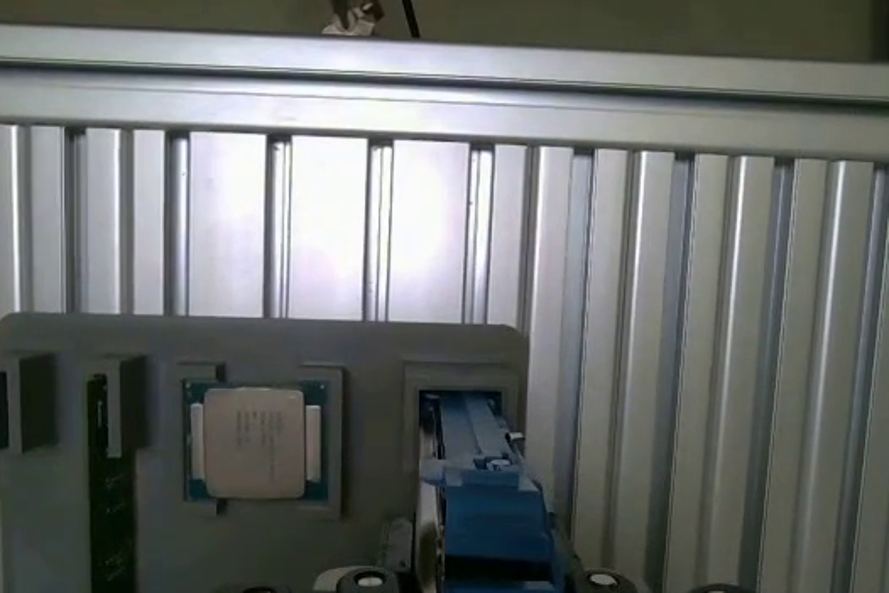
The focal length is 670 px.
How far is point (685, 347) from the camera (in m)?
0.267
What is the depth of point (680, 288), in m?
0.265
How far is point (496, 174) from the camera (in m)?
0.259
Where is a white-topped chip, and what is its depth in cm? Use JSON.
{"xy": [256, 426], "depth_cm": 24.5}
